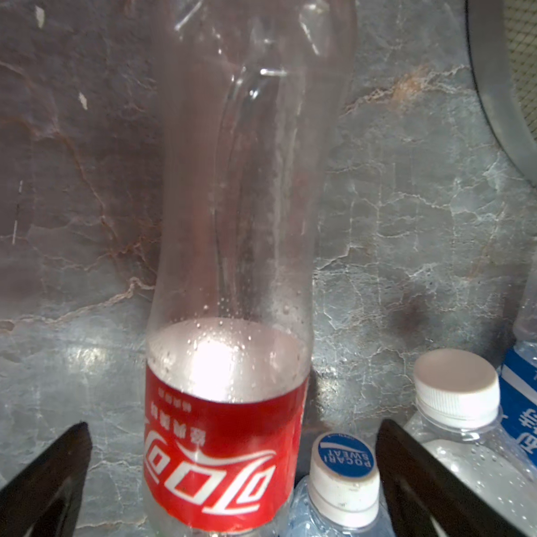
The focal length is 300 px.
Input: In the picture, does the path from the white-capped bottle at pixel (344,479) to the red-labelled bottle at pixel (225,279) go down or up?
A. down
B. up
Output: B. up
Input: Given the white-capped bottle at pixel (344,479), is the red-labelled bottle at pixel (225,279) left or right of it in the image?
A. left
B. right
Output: A. left
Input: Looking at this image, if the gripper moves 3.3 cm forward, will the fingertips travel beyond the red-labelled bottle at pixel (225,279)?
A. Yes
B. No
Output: B. No
